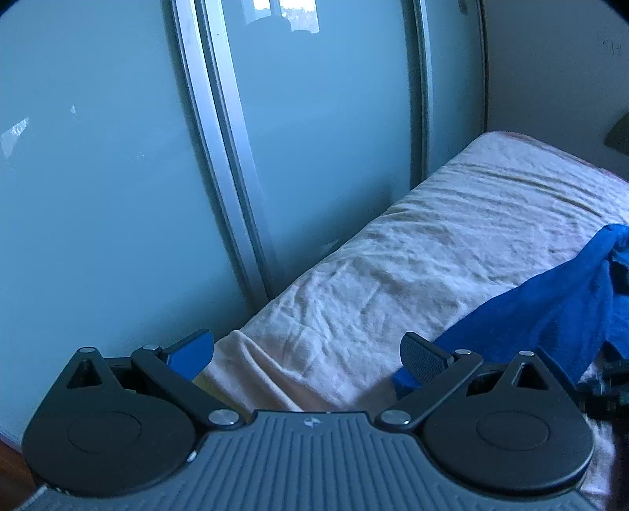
From where this photo was taken, how far away is the sweater located at [550, 303]? Give it in cm.
That's 20.1 centimetres.
Give me the depth of the surface at [409, 141]. Give it in cm.
Somewhere near 90.7 centimetres.
How far is the sweater located at [550, 303] away from the surface at [284, 201]? Give it in cm.
They're about 56.2 centimetres apart.
What depth would a depth sensor at the camera report for the surface at [469, 357]? Give it in cm.
Estimated at 8.6 centimetres.
how far away is the surface at [204, 263] from the camera in this shot
Give it in cm.
57.0 centimetres from the camera.
Give me the depth of the surface at [153, 87]. Give it in cm.
I'd estimate 35.2 centimetres.
120 centimetres — is the surface at [284, 201] closer than that to the camera? (yes/no)
Yes.
how far between the surface at [153, 87] and the surface at [409, 141]
Give it in cm.
Roughly 82.4 centimetres.
